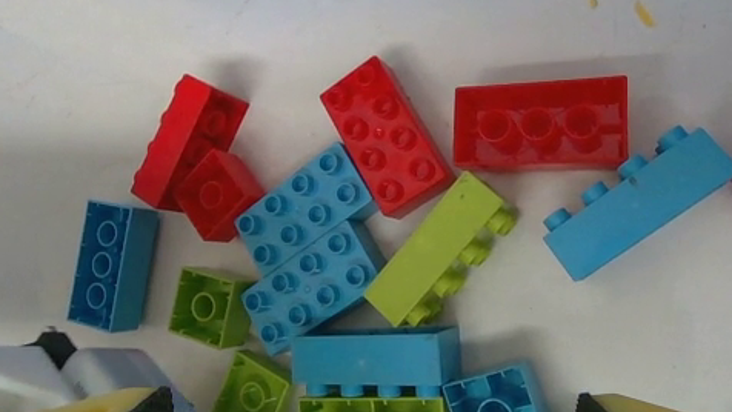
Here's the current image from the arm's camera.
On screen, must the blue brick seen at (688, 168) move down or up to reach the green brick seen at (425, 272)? down
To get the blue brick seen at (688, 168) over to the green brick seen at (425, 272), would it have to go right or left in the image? left
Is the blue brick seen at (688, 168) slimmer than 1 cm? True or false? false
